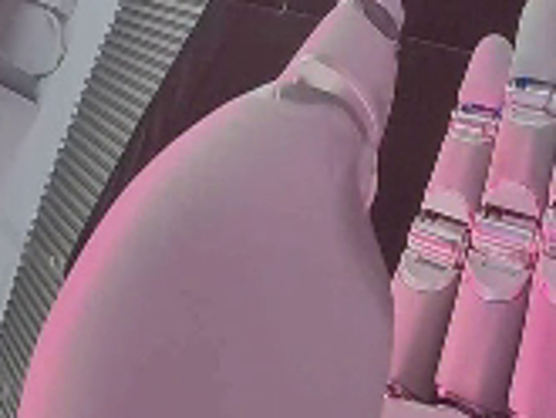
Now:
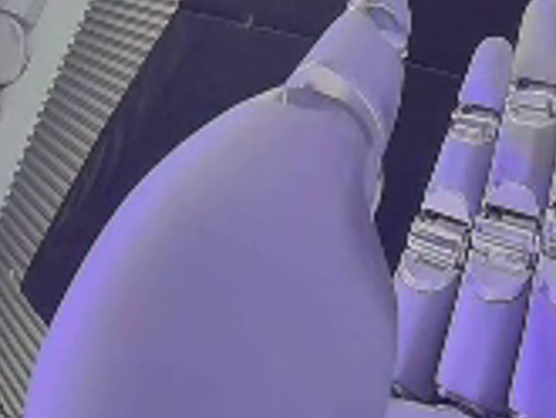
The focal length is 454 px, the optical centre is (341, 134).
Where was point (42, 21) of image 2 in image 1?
[77, 12]
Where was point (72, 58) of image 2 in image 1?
[108, 48]
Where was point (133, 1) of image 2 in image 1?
out of view
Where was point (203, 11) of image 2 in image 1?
out of view
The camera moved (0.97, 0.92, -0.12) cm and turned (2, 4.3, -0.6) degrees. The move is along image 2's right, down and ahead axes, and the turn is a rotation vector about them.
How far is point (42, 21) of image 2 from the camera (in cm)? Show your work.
Match in image 1: (77, 12)
Lens distortion: too large to triangulate
Estimated depth ≈ 146.2 cm
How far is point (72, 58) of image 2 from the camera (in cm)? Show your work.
Match in image 1: (108, 48)
Lens distortion: too large to triangulate
Estimated depth ≈ 136.8 cm
